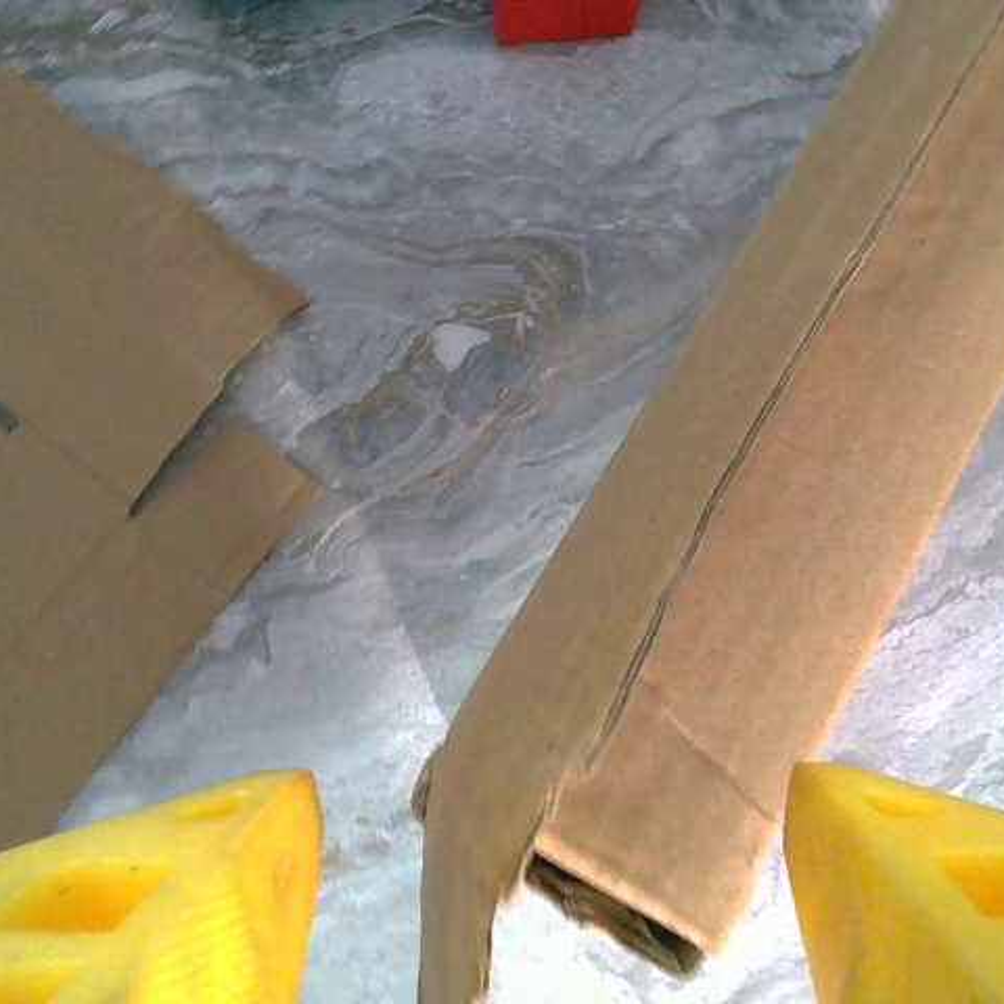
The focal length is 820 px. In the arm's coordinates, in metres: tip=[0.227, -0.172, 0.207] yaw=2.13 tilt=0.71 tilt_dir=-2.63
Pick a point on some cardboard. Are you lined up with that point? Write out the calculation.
Cardboard: pixel (682, 653)
Spot straight below the gripper: (543, 798)
Offset right in the image ≈ 0.022 m
Offset up in the image ≈ 0.019 m
Image right, in the arm's axes = (cos(yaw), sin(yaw)) = (cos(2.13), sin(2.13)) = (-0.531, 0.848)
Image up, in the arm's axes = (-sin(yaw), cos(yaw)) = (-0.848, -0.531)
Move = offset right * image right + offset up * image up = 0.022 * (-0.531, 0.848) + 0.019 * (-0.848, -0.531) = (-0.028, 0.009) m
Goal = tip + move = (0.227, -0.172) + (-0.028, 0.009) = (0.199, -0.163) m
Distance to move = sqrt((-0.028)^2 + 0.009^2) = 0.029 m
Lined up (within 0.02 m)? 0.029 >= 0.02, so no
